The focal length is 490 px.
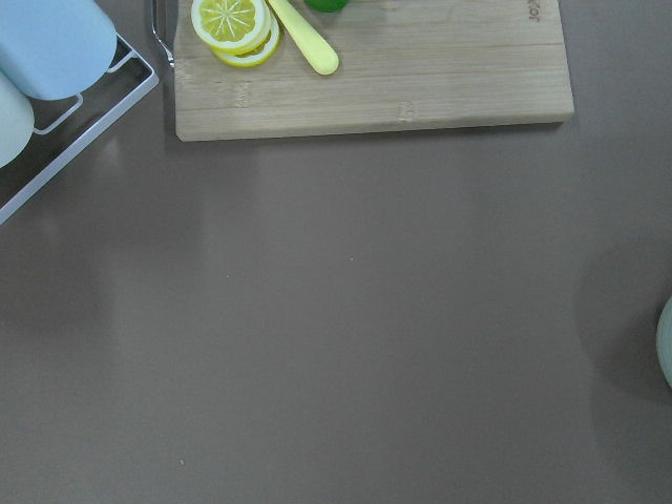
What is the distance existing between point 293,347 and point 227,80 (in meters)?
0.218

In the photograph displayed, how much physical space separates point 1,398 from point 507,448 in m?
0.388

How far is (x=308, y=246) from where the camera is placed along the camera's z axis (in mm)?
394

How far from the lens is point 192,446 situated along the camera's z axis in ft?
1.208

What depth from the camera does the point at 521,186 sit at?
41.1 centimetres

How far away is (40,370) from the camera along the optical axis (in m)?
0.369

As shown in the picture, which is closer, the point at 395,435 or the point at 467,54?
the point at 395,435

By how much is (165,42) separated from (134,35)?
1.06 inches

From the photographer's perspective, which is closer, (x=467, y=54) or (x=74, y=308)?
(x=74, y=308)

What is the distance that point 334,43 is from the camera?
1.311 ft

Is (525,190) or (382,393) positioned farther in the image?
(525,190)

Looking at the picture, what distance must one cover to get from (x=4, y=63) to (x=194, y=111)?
131 millimetres

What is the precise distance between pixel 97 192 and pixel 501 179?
330mm

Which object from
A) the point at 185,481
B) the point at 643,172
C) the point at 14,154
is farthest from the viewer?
the point at 643,172

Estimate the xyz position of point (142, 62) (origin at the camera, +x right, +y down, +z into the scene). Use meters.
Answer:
(-0.158, -0.157, 0.397)

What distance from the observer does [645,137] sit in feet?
1.390

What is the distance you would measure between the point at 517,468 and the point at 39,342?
381 millimetres

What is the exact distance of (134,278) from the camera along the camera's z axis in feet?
1.254

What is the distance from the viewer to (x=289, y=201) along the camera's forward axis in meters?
0.397

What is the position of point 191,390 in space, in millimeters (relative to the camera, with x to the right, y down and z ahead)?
(-111, 103, 374)

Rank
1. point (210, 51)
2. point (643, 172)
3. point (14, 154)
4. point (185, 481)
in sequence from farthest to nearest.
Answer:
point (643, 172), point (210, 51), point (185, 481), point (14, 154)

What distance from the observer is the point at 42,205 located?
38.6 centimetres

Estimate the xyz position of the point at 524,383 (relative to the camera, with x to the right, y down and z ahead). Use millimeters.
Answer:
(150, 103, 389)
